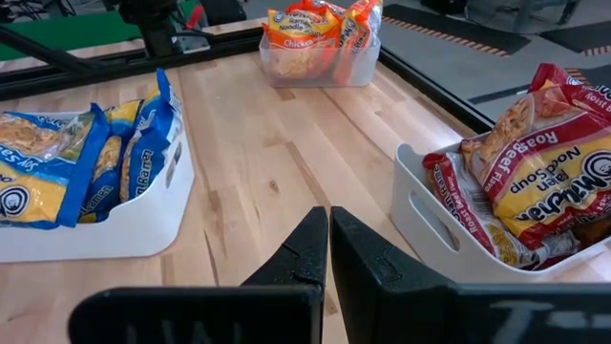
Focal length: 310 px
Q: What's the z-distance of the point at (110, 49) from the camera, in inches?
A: approximately 25.0 inches
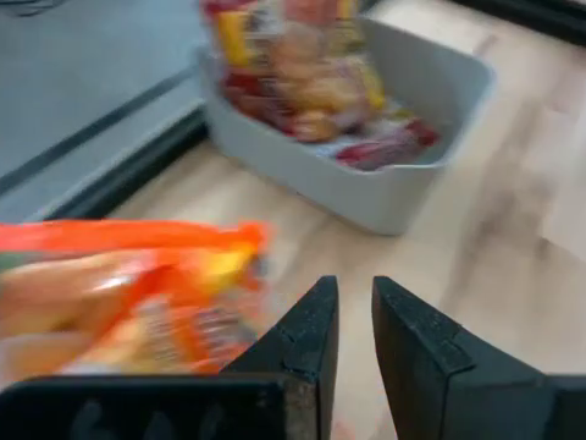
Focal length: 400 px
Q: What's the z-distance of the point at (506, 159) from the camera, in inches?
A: approximately 13.5 inches
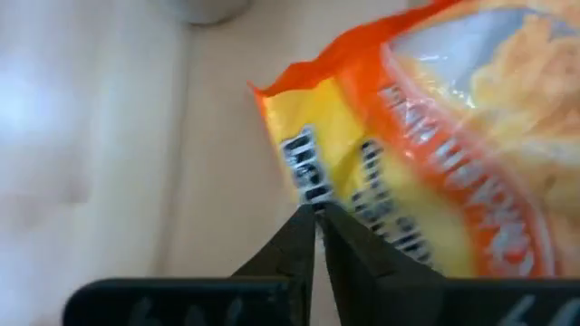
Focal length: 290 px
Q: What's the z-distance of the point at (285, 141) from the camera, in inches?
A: approximately 4.2 inches
